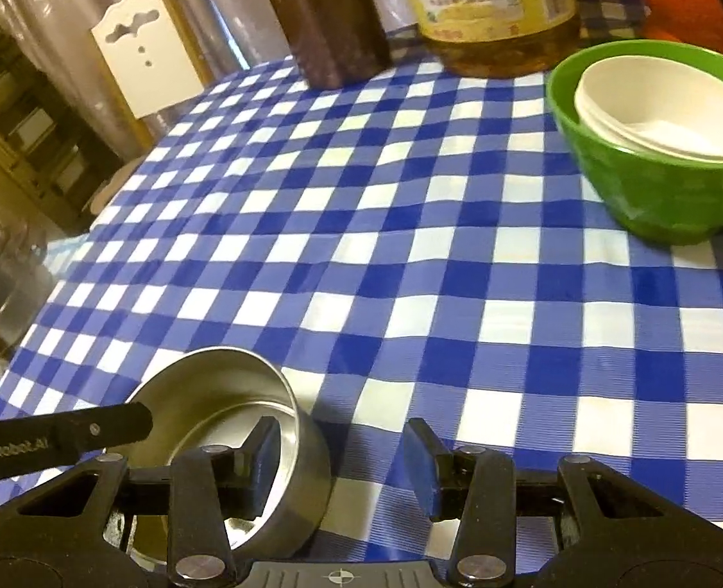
[request] how far the surface at (651, 402) from the surface at (37, 542)
[reply] 23.2 cm
[request] Roughly how far is the surface at (258, 307) from the surface at (215, 382) in the actual scene?
[reply] 10.3 cm
[request] What depth does the camera see the surface at (651, 402) at?
[reply] 19.2 cm
[request] How far into the scene is the surface at (37, 542), counting from the camera?
[reply] 5.1 cm
[request] Straight-line distance, the surface at (29, 65) to the surface at (170, 204)?
[reply] 210.5 cm
[request] Estimate how far from the lens the surface at (500, 536) is.
[reply] 6.3 cm
[request] Range to the surface at (170, 204)?
[reply] 46.8 cm
[request] Say whether the surface at (258, 307) sits closer to the lens than the surface at (29, 65) does. Return a boolean.
[reply] true
